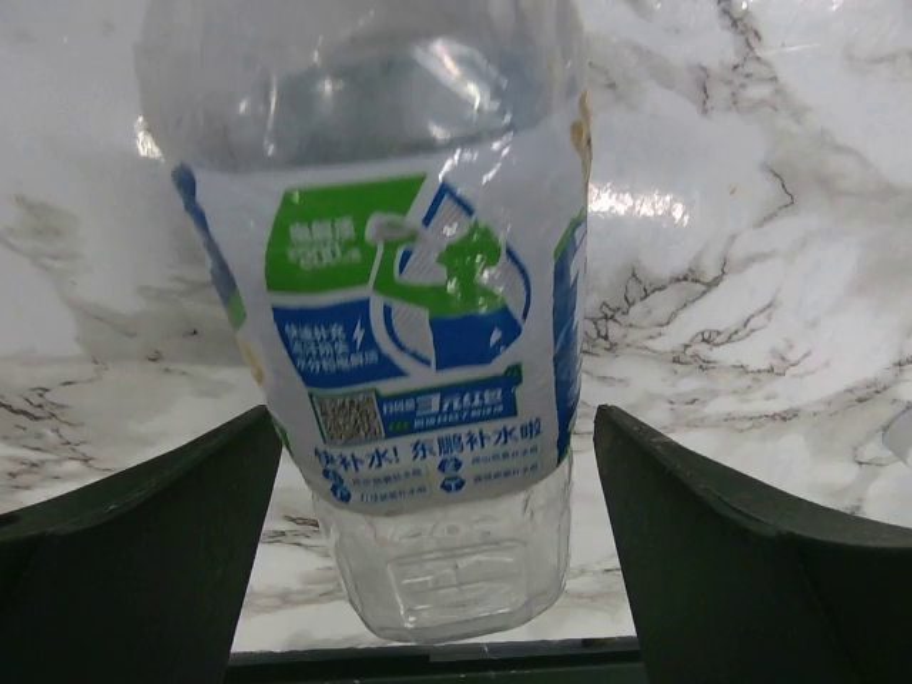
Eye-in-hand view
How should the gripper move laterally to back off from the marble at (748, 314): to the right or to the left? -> left
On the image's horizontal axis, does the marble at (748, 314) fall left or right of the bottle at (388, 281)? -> right
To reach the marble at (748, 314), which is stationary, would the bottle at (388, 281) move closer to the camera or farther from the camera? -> farther
